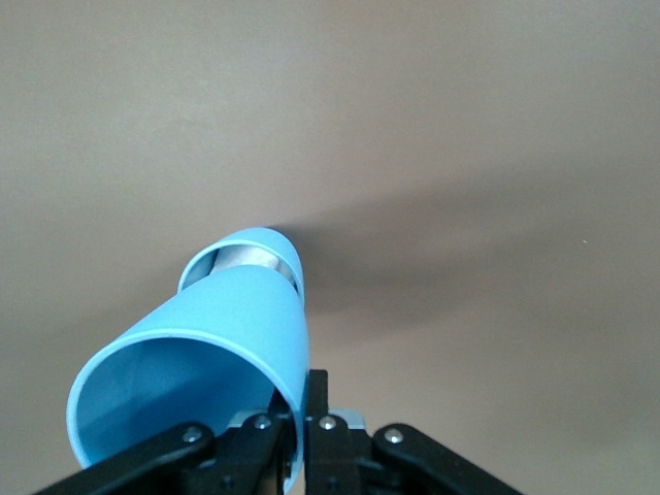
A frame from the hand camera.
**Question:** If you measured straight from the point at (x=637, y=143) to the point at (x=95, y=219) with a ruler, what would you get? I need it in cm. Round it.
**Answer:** Looks like 47 centimeters.

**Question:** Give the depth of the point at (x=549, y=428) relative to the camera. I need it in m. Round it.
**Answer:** 0.40 meters, roughly.

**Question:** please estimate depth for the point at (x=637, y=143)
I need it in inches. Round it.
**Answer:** It's about 13 inches away.

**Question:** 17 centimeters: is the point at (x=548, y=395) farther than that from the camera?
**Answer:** yes

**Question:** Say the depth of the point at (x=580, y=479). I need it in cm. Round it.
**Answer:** Estimated at 42 centimeters.

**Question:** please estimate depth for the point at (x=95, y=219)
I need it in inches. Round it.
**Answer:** Close to 13 inches.

